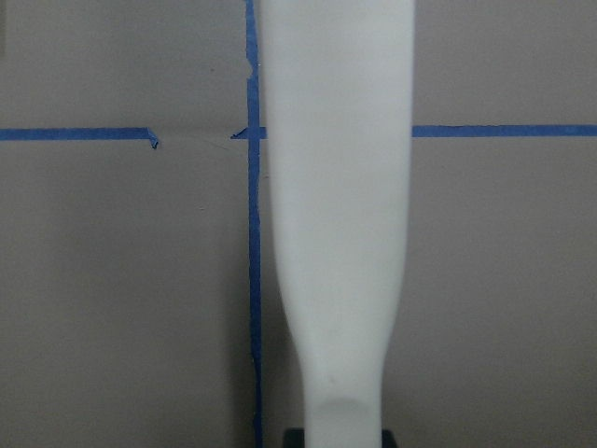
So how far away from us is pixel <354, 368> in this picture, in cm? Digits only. 14.8
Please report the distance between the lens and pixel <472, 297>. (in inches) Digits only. 15.5
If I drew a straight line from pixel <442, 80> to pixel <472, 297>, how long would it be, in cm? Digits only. 19.5
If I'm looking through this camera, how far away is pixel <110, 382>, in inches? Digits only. 15.1
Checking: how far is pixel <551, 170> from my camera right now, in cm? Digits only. 38.6
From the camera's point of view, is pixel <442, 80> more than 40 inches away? No
